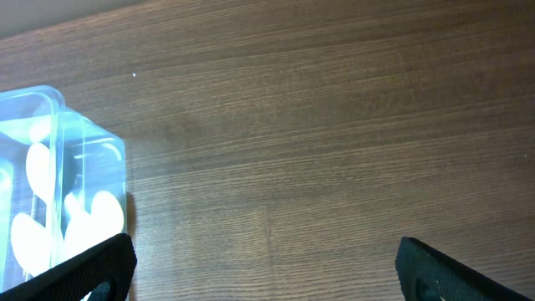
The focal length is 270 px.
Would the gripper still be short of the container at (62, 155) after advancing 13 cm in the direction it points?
yes
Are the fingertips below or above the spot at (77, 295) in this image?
above
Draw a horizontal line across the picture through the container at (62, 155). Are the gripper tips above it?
no
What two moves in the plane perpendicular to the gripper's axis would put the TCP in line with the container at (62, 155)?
8.8 in left, 2.2 in down
